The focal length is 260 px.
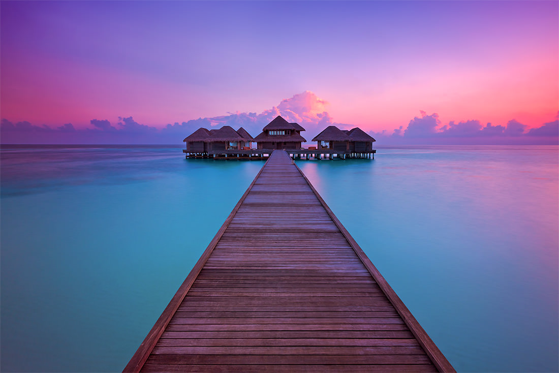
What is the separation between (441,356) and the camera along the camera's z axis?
212 cm

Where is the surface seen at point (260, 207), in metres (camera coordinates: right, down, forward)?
(-0.46, 0.51, 6.56)

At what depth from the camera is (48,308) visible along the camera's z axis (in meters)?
5.24

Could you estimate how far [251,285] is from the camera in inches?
123

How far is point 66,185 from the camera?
18.8 meters

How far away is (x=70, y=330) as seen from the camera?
4641 mm

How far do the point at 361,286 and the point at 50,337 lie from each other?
17.3 feet

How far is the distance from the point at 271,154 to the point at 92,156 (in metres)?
42.8

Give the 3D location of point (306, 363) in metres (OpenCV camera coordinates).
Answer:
(0.21, 1.41, 2.09)

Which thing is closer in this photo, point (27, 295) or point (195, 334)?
point (195, 334)

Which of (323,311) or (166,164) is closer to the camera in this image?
(323,311)

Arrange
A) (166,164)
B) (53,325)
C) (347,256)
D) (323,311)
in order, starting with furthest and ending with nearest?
(166,164), (53,325), (347,256), (323,311)

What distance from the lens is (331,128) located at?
118 feet

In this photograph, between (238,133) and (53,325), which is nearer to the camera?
(53,325)

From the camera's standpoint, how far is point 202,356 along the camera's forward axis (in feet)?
7.00

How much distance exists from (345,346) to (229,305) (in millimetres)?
1197

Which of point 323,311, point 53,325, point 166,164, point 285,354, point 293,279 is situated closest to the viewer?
point 285,354

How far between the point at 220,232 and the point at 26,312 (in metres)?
4.25

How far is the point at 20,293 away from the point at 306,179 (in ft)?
27.9

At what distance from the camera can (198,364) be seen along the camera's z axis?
206cm

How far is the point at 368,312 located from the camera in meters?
2.66

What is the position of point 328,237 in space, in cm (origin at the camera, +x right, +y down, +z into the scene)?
(87, 90, 465)

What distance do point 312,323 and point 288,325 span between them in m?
0.24
